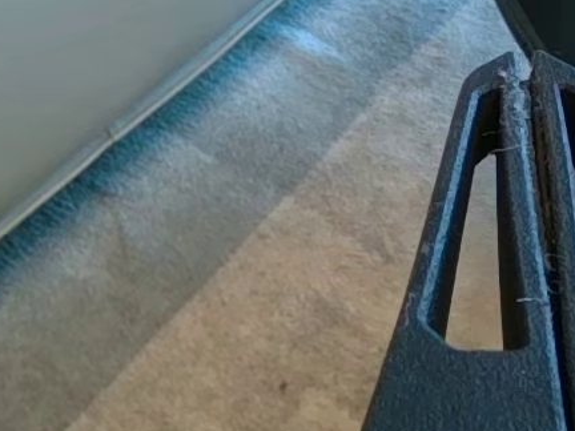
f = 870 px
Which of point column 32, row 119 and the carpet at column 156, row 331 is at the greater distance from the camera?
Options: point column 32, row 119 | the carpet at column 156, row 331
Answer:
the carpet at column 156, row 331
What depth does the camera see point column 364, row 272 at?
Options: 96.5 centimeters | 199.4 centimeters
Answer:
96.5 centimeters
Tell me the distance from the viewpoint to point column 49, row 123.
Options: 23.3 centimeters | 35.4 centimeters | 53.8 centimeters | 81.9 centimeters
Answer:
81.9 centimeters
closest to cam between point column 369, row 83 and point column 128, row 339?
Options: point column 369, row 83 | point column 128, row 339
Answer:
point column 128, row 339
